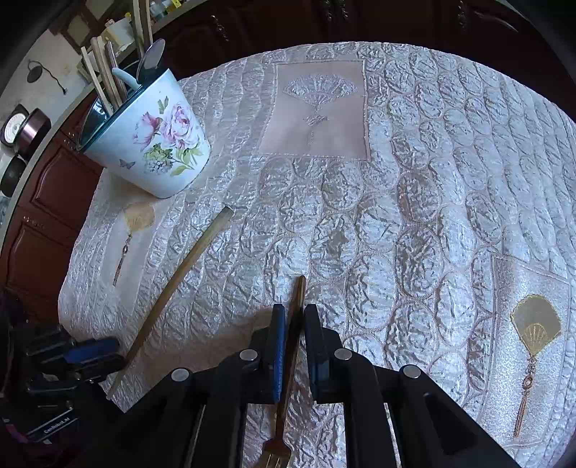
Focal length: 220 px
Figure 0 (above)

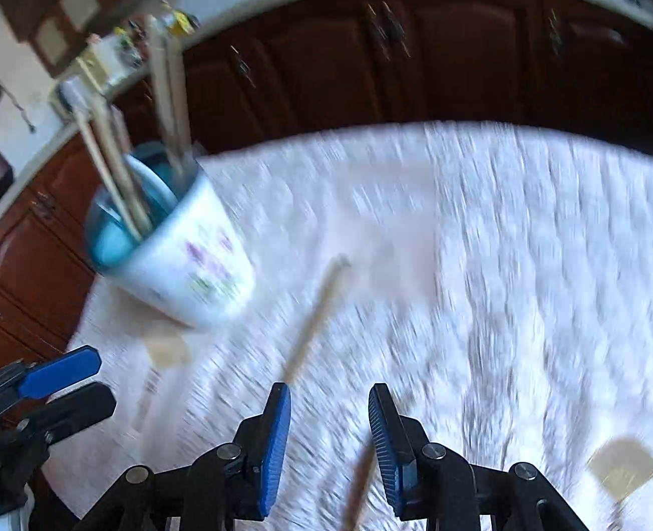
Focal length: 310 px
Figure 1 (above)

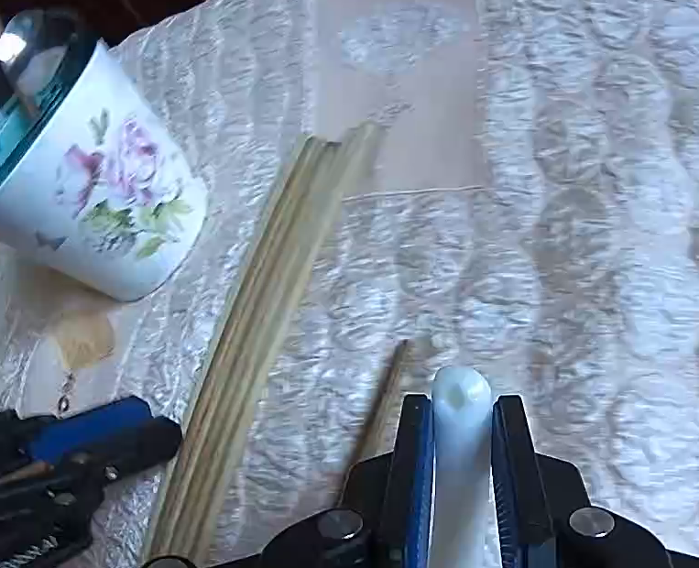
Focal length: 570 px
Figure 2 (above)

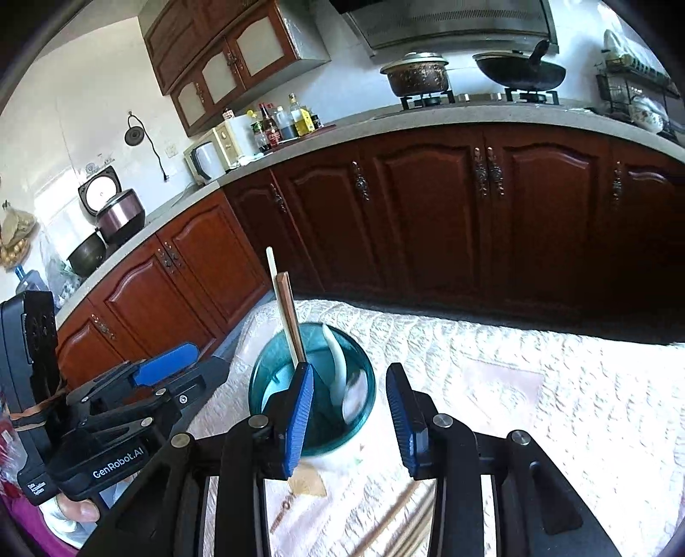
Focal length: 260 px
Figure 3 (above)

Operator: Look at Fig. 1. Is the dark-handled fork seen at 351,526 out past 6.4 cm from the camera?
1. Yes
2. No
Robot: 1
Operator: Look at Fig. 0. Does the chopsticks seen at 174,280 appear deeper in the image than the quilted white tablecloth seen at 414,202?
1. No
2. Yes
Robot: 2
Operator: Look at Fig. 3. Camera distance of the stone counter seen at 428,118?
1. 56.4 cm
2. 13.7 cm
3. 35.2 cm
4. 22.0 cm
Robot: 1
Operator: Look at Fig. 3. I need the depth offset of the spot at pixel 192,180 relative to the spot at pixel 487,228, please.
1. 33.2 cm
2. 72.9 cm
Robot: 2
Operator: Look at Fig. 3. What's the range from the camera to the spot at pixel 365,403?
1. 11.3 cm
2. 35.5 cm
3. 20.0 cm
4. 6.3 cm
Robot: 3
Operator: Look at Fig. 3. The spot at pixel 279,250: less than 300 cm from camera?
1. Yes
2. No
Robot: 1
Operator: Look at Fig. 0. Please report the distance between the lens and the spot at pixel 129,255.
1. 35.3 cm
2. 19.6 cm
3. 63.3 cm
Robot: 2
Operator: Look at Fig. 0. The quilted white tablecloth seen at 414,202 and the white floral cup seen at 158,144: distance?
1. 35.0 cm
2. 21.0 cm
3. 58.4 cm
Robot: 2
